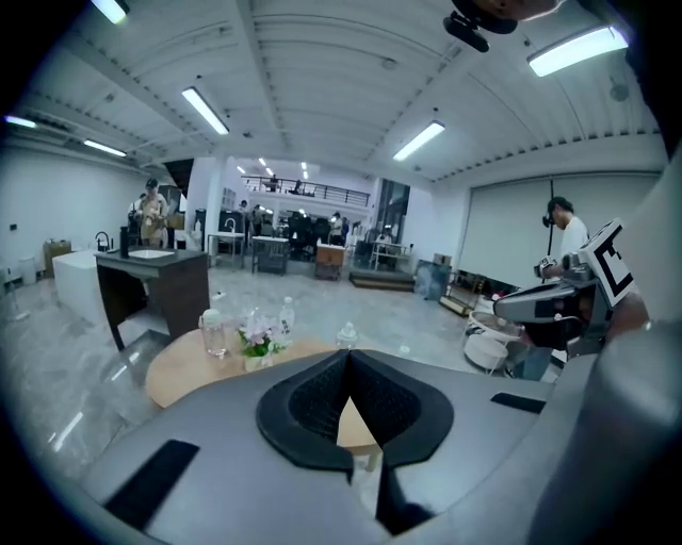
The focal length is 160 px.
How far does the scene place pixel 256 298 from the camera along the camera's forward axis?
6.749ft

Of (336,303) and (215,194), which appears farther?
(215,194)

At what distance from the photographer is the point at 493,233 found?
2.297 metres

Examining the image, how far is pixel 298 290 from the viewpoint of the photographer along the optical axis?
2663 millimetres

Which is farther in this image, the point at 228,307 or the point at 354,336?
the point at 228,307

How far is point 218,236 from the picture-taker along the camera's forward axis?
2899 millimetres

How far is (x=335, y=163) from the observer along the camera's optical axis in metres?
3.195

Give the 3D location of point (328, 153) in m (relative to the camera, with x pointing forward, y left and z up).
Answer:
(3.107, 0.362, 2.602)

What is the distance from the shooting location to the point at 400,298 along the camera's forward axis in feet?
9.878

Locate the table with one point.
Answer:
(176,366)

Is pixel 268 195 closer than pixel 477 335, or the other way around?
pixel 477 335

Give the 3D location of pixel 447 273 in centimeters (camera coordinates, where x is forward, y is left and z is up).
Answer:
(298.7, -208.3, -4.2)

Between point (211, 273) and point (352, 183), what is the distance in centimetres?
455.3

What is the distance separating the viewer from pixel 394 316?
7.223 ft

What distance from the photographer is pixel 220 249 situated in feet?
10.632

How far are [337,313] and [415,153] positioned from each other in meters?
3.219

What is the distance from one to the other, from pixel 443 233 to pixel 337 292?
9.157 feet

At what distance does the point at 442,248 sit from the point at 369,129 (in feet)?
9.463
